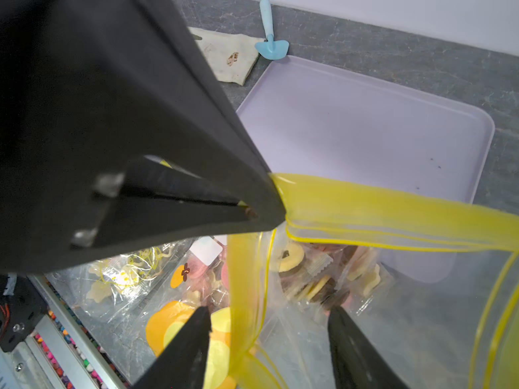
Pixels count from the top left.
Q: How far is the tray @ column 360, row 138 from the fingertips, broken down into sideways, up-down and forward-back?
A: 150mm right / 1mm up / 301mm forward
